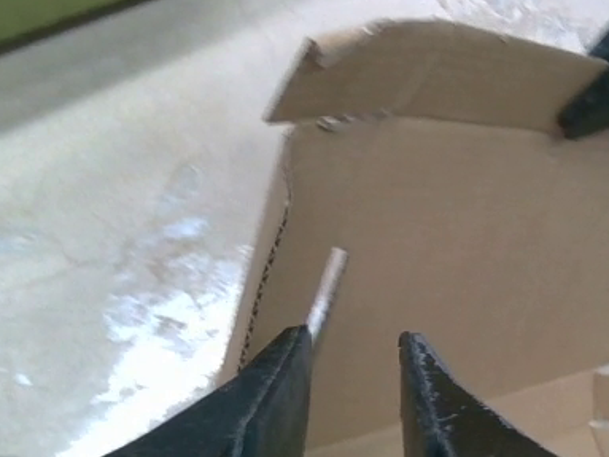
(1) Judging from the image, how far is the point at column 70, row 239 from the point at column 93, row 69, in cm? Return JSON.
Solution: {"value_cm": 9.2}
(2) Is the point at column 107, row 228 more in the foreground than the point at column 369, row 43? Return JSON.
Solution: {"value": false}
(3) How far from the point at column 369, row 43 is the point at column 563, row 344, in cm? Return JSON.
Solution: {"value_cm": 20.5}
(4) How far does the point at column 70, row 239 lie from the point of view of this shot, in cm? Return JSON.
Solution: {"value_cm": 27.9}
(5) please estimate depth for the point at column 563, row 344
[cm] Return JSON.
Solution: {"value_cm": 27.1}
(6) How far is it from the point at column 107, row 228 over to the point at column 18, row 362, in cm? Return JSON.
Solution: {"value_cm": 6.6}
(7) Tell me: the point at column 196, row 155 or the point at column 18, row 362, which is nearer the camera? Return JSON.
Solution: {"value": "point at column 18, row 362"}
